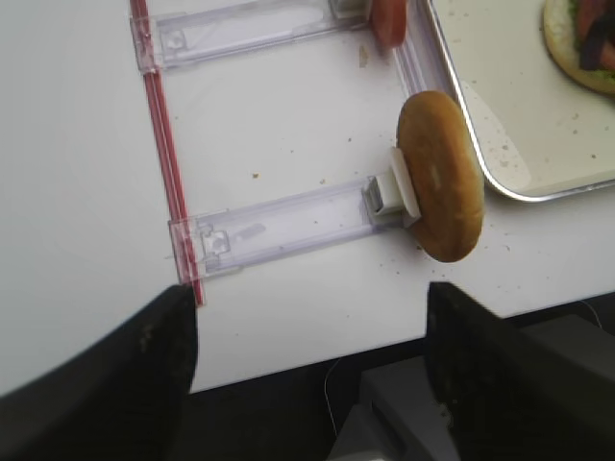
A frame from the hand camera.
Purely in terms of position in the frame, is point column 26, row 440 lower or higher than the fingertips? lower
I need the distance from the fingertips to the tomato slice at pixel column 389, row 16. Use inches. around 8.1 inches
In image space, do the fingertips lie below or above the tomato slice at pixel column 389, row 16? below
